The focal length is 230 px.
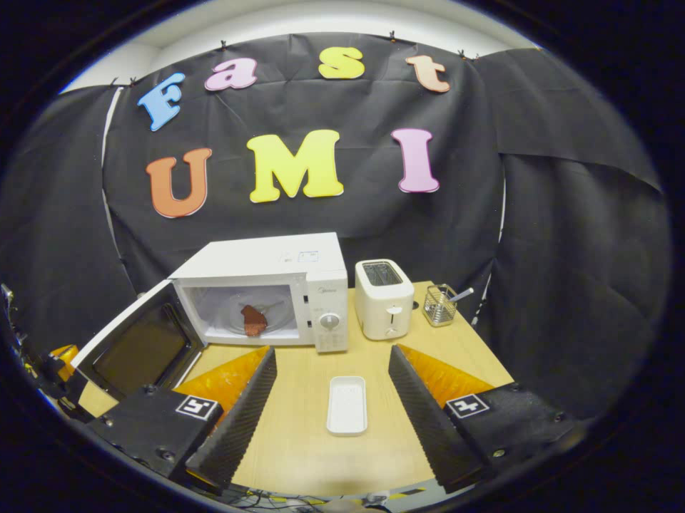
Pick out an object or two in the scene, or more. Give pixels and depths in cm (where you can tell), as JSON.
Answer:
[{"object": "white toaster", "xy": [384, 297], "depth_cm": 53.9}, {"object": "small wire basket", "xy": [439, 304]}, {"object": "microwave", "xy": [271, 285]}, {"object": "reddish food", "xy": [253, 320], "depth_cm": 59.2}, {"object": "small white tray", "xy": [347, 404], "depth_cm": 37.3}]

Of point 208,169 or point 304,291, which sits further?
point 208,169

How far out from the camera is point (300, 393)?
0.41m

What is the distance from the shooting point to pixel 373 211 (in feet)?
2.96

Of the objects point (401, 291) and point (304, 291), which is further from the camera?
point (401, 291)

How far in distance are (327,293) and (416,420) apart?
381 millimetres

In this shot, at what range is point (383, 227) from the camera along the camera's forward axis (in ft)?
3.03

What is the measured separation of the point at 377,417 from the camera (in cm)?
34.4

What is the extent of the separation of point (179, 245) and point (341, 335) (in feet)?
2.69

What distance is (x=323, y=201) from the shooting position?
0.87m

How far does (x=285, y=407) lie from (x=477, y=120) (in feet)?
4.51

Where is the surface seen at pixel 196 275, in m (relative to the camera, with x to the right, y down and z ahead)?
(-0.333, 0.048, 0.448)

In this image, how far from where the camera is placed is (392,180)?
862mm

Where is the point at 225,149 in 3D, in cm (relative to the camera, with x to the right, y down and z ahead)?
(-46.0, -49.8, 73.9)

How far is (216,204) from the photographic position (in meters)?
0.81

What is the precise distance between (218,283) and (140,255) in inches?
31.01

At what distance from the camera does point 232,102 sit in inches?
26.14

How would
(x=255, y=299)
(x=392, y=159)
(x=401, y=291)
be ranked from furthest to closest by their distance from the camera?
(x=392, y=159), (x=255, y=299), (x=401, y=291)
